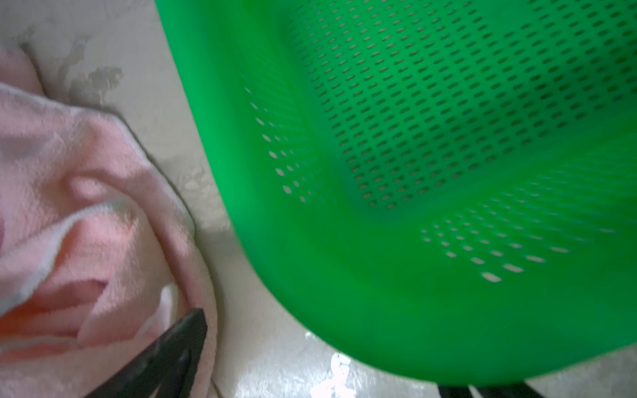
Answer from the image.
Input: Pick right or left: where is the pink towel located at [105, 272] relative to the green basket located at [419, 137] in the photo?
A. left B. right
Output: A.
Input: Vertically in the frame, which direction is the pink towel located at [105, 272] from the green basket located at [419, 137]: down or up?
A. down B. up
Output: A.
Input: With a forward move of 2 inches, do the fingertips end up beyond where they'd be level with the green basket located at [419, 137]?
A. No B. Yes
Output: A.
